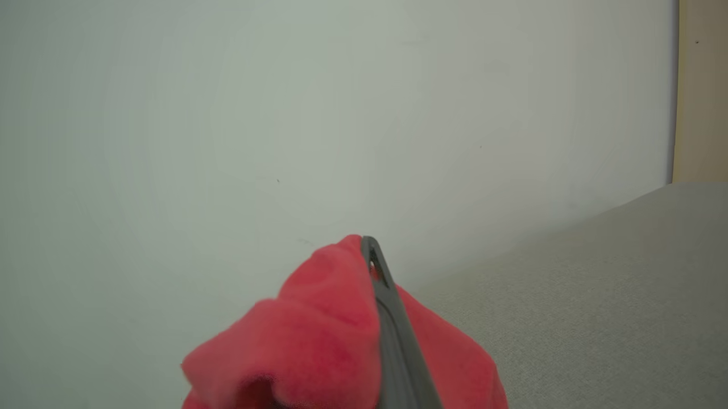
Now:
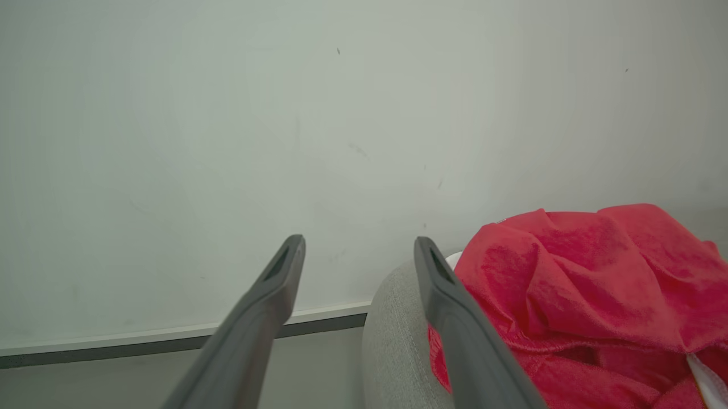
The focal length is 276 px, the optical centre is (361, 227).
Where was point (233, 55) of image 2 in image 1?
[209, 200]
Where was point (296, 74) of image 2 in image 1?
[255, 202]
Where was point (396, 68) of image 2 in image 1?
[325, 182]
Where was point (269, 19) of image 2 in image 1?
[230, 173]
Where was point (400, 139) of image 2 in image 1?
[340, 226]
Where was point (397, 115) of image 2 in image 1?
[334, 211]
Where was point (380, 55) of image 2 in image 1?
[312, 177]
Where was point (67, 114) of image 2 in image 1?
[89, 264]
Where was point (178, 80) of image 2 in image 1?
[171, 224]
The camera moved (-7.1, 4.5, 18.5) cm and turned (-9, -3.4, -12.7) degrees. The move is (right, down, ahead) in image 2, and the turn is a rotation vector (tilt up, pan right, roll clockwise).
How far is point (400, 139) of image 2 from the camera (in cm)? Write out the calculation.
Match in image 1: (340, 226)
Lens distortion: small
Corrected for the turn = (340, 226) rotated by (9, 3.4, 12.7) degrees = (362, 180)
Parallax in y = 180 − 139 = 41 px
Pixels from centre = 180 − 227 = -47 px
Depth = (focal length × move down − pixels from centre × move ahead) / parallax = (276 × 4.5 − (-47) × 18.5) / 41 = (1242 − (-869.5)) / 41 = 2111.5 / 41 = 51.5 cm
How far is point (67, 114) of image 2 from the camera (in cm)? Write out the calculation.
Match in image 1: (89, 264)
Lens distortion: too large to triangulate
Estimated depth ≈ 42.4 cm
